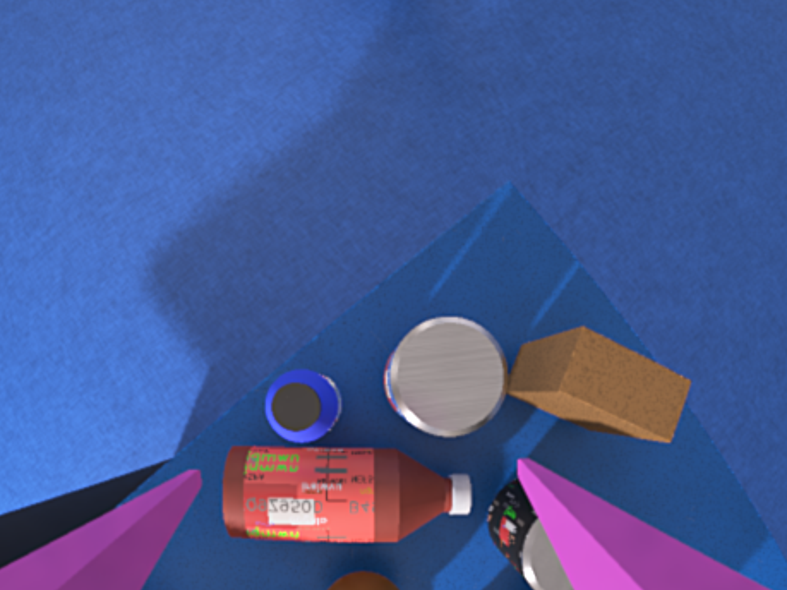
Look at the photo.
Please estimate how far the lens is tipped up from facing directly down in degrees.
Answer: 11 deg
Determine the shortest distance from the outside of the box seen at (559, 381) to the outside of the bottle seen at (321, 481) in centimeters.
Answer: 7 cm
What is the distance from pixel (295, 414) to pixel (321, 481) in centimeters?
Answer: 7 cm
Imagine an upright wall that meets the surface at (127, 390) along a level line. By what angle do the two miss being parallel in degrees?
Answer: 90 deg
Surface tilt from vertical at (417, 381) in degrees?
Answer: 90 deg
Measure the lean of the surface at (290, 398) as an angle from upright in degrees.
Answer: 90 deg
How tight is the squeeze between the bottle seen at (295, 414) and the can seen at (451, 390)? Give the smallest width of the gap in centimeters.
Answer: 3 cm
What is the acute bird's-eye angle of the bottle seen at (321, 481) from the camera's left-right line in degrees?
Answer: 0 deg
